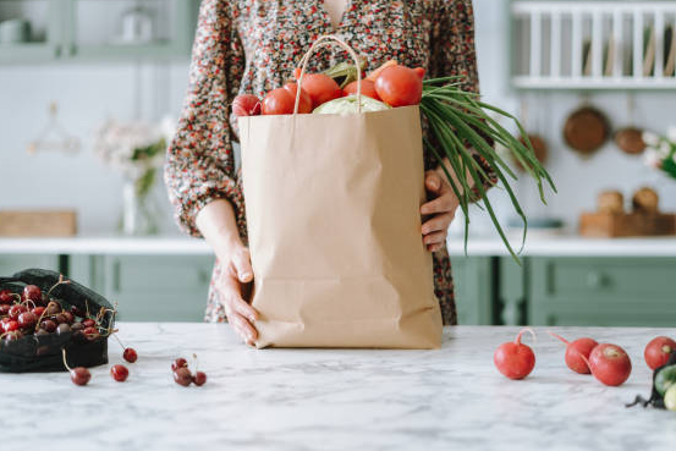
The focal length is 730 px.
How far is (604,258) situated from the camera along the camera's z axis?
2.50 meters

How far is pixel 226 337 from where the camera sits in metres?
1.02

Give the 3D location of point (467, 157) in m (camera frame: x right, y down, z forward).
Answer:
(0.17, -0.09, 0.93)

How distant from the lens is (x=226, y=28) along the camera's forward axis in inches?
49.5

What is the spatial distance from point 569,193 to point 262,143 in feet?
8.16

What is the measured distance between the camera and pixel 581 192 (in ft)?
10.1

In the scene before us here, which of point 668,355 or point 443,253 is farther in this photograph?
point 443,253

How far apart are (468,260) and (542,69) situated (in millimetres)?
968

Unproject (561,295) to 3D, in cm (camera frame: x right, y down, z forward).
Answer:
(78, 24, 252)

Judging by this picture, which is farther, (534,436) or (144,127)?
(144,127)

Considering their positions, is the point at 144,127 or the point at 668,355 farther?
the point at 144,127

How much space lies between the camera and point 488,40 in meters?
3.12

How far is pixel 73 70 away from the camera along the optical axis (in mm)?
3223

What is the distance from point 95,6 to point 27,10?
31 centimetres

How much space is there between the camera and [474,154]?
120 cm

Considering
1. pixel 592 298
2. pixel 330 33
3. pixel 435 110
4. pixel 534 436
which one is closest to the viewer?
pixel 534 436

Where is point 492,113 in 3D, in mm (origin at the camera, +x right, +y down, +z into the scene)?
(609, -444, 2862)

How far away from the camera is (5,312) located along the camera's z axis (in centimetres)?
84

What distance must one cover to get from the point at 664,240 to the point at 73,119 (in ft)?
8.18

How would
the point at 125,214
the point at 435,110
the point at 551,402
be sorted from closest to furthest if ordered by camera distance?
the point at 551,402 → the point at 435,110 → the point at 125,214

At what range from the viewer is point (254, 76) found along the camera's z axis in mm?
1220

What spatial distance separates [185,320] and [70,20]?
127cm

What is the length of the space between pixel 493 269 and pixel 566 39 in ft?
3.72
